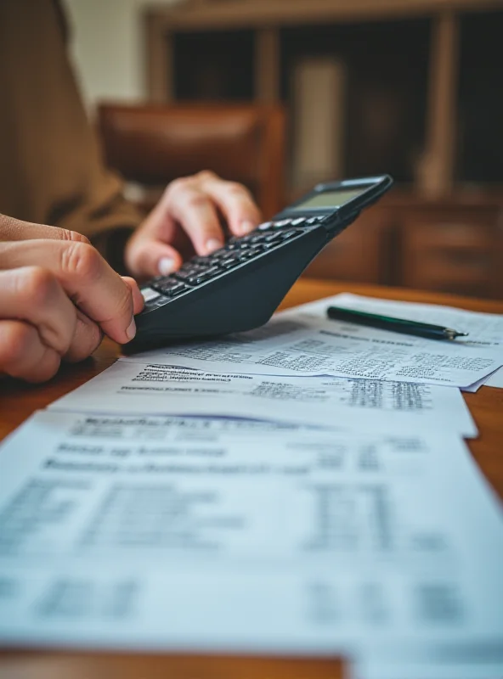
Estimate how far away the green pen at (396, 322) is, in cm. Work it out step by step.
Edge pixels: (326, 311), (460, 336)
Actual span parallel to the image plane ~ 9.7 cm
Span in pixels = sqrt((460 - 326)**2 + (336 - 311)**2) = 136 px
Focal length ~ 620 px
Distance from the camera = focal length * actual span / span in pixels = 620 * 9.7 / 136 = 44.2 cm
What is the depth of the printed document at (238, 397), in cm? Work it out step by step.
Edge pixels: (67, 394), (473, 421)
Actual span parallel to the image plane ~ 19.0 cm
Span in pixels = sqrt((473 - 67)**2 + (421 - 394)**2) = 407 px
Distance from the camera = focal length * actual span / span in pixels = 620 * 19.0 / 407 = 28.9 cm
